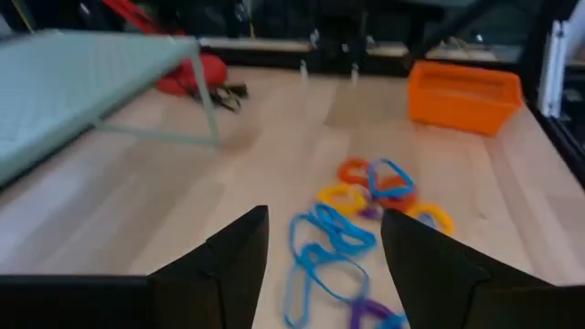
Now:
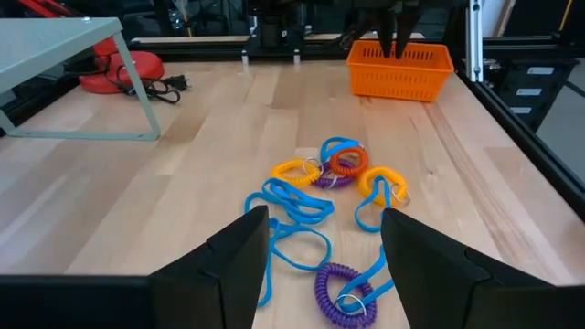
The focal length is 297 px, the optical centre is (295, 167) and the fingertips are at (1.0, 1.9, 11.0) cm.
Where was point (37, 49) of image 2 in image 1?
[133, 72]
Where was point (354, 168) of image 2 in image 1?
[401, 202]
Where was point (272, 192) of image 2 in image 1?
[318, 216]
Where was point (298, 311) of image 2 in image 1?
out of view
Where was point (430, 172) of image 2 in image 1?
[482, 216]
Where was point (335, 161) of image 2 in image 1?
[383, 191]
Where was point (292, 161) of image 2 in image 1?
[339, 186]
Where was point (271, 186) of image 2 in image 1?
[317, 210]
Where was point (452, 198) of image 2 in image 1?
[501, 249]
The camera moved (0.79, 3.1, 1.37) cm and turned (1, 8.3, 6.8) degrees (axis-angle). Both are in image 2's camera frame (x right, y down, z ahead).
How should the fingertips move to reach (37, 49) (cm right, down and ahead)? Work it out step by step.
Match in image 1: (133, 72)
Lens distortion: small
Corrected for the turn = (133, 72) rotated by (-1, -8.3, -6.8) degrees = (62, 93)
Shift in y = 93 - 49 = 44 px
Pixels from centre = 93 - 167 = -74 px
Depth = (focal length * move down - pixels from centre * move ahead) / shift = (297 * 3.1 - (-74) * 1.37) / 44 = (920.7 - (-101.38)) / 44 = 1022.08 / 44 = 23.2 cm
Right of the camera: about -20.4 cm
Down from the camera: about -9.3 cm
Offset = (right, down, depth) - fingertips = (-20.4, -9.3, 23.2) - (1.0, 1.9, 11.0) = (-21.4, -11.2, 12.2) cm
Between the fingers? no
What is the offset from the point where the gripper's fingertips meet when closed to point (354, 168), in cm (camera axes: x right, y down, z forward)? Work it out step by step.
Match in image 1: (401, 202)
Lens distortion: small
Corrected for the turn = (401, 202) rotated by (-1, -8.3, -6.8) degrees = (358, 196)
Shift in y = 196 - 168 = 28 px
Pixels from centre = 196 - 167 = 29 px
Depth = (focal length * move down - pixels from centre * move ahead) / shift = (297 * 3.1 - 29 * 1.37) / 28 = (920.7 - 39.73) / 28 = 880.97 / 28 = 31.5 cm
Right of the camera = (x - centre x) * depth / focal length = (354 - 295) * 31.5 / 297 = 6.3 cm
Down from the camera = (y - centre y) * depth / focal length = (168 - 167) * 31.5 / 297 = 0.1 cm
Offset = (right, down, depth) - fingertips = (6.3, 0.1, 31.5) - (1.0, 1.9, 11.0) = (5.3, -1.8, 20.5) cm
Between the fingers? no
